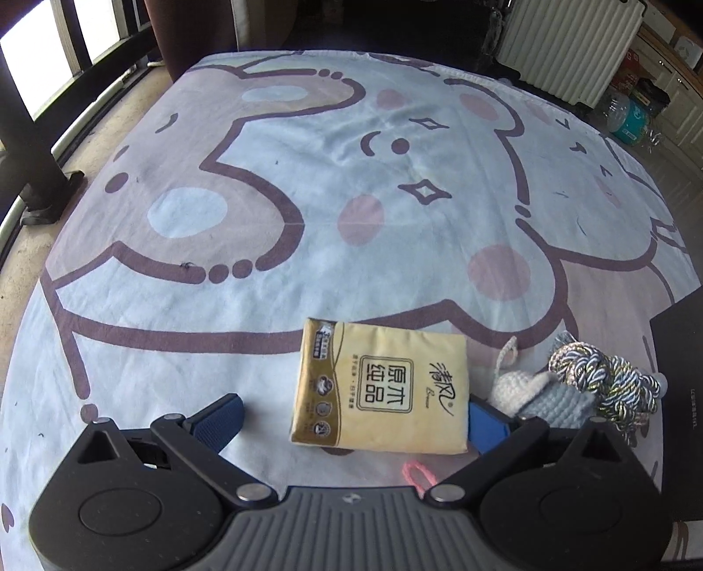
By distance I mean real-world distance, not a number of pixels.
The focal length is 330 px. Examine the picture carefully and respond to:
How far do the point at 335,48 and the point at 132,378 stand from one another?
801 millimetres

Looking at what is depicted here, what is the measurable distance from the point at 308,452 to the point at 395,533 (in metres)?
0.099

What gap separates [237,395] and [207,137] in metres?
0.220

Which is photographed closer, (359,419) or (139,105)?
(359,419)

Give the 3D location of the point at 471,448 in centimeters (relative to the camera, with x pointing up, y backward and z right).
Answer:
(-6.4, -14.8, 6.0)

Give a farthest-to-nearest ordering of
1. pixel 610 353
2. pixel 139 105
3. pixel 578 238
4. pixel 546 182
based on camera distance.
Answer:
1. pixel 139 105
2. pixel 546 182
3. pixel 578 238
4. pixel 610 353

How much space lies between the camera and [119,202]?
0.197m

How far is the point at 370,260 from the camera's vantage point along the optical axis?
0.606 ft

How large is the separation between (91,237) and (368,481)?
0.250 metres

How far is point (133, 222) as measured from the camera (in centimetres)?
18.9

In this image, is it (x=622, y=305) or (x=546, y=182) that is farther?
(x=546, y=182)

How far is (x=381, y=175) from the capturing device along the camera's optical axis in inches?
8.49

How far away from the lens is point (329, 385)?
12.5 centimetres

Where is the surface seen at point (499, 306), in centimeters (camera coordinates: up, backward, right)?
(0.9, -18.1, 8.8)

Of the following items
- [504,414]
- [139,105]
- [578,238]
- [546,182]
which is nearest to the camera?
[504,414]

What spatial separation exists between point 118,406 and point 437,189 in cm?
24.6

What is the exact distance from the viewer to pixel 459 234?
0.200 meters

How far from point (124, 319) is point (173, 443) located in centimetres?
12.6

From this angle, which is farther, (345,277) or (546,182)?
(546,182)

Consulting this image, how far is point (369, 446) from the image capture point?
119 millimetres

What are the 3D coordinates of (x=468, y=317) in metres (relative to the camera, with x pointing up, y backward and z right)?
(0.002, -0.176, 0.066)

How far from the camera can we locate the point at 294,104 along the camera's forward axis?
0.250m

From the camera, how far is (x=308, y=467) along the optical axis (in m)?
0.140
